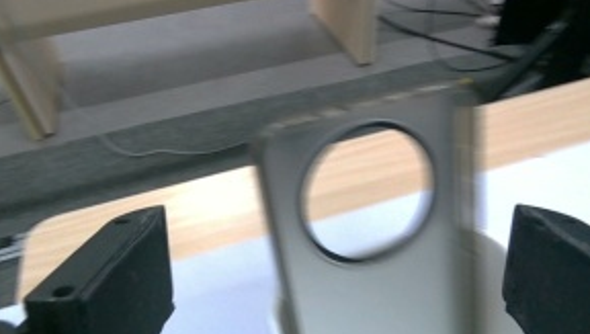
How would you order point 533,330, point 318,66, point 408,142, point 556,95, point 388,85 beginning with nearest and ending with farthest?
point 533,330, point 408,142, point 556,95, point 388,85, point 318,66

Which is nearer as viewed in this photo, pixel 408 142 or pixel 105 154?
pixel 408 142

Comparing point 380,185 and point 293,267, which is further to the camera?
point 380,185

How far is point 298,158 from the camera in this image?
0.466 ft

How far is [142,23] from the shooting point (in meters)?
2.231

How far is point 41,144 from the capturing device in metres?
1.553

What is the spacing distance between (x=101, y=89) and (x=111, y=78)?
8.0 cm

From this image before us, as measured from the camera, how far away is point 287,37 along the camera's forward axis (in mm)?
2031

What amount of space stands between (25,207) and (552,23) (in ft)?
5.609

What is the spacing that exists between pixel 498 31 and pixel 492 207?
4.555 feet

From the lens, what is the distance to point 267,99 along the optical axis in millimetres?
1671

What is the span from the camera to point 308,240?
5.89 inches

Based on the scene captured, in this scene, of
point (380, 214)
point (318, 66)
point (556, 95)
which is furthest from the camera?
point (318, 66)

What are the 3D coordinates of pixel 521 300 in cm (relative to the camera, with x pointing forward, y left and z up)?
(9.2, -4.8, -2.8)

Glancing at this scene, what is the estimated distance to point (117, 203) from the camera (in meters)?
0.372

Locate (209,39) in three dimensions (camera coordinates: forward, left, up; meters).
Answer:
(2.065, 0.385, 0.573)

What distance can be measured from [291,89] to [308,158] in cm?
159.8

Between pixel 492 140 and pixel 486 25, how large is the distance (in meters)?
1.774

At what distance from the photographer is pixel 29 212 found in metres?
1.313

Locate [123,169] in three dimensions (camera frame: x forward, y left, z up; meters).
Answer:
(1.433, 0.548, -0.008)

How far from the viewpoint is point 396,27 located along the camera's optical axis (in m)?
2.036

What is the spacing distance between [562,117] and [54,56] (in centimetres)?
195.2

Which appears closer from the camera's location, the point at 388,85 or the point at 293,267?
the point at 293,267
